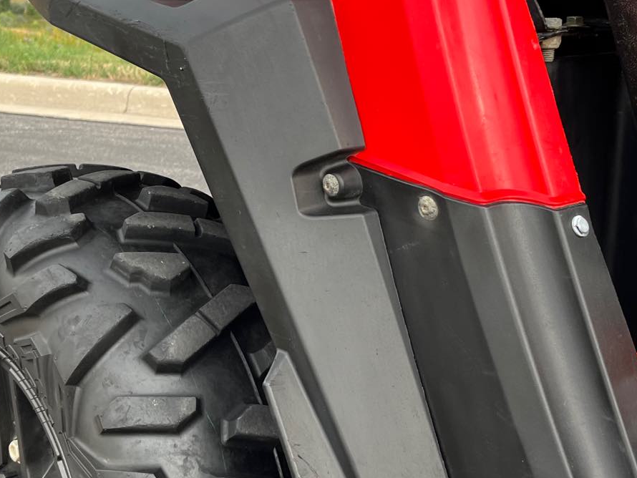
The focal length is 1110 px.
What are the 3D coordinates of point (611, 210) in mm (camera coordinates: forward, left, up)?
(1427, -373, 36)

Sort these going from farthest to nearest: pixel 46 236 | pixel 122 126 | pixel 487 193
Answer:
pixel 122 126 > pixel 46 236 > pixel 487 193

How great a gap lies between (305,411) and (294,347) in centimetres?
6

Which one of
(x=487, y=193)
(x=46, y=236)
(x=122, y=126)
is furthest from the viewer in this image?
(x=122, y=126)

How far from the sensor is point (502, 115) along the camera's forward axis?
104 cm

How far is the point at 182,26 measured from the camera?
3.85 ft

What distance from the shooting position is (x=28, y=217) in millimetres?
1359

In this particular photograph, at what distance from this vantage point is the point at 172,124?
21.9 feet

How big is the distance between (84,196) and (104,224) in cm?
6

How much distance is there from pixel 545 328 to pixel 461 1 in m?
0.31

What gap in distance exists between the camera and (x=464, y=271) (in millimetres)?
1051

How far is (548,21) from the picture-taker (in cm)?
122

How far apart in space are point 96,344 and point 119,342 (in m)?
0.02

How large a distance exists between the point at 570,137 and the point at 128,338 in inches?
23.3

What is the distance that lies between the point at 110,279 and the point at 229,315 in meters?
0.15

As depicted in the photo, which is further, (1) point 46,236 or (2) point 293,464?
(1) point 46,236

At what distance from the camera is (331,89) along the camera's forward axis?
43.6 inches

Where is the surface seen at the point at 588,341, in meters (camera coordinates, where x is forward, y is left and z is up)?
(1.05, -0.25, -0.10)

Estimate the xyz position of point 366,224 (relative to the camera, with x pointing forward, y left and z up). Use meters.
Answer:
(1.12, -0.05, 0.01)

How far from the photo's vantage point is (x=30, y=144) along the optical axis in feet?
18.6

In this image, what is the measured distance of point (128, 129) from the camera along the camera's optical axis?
20.7 feet

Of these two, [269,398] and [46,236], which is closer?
[269,398]
